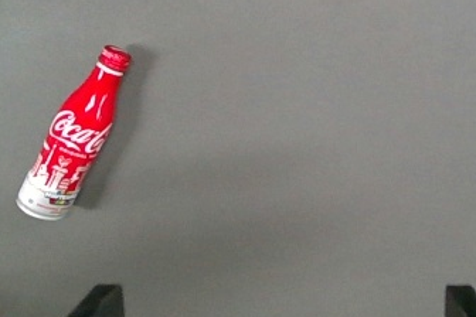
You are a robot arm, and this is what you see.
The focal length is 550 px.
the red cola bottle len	19.5 centimeters
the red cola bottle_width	5.4 centimeters
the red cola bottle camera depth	53.8 centimeters
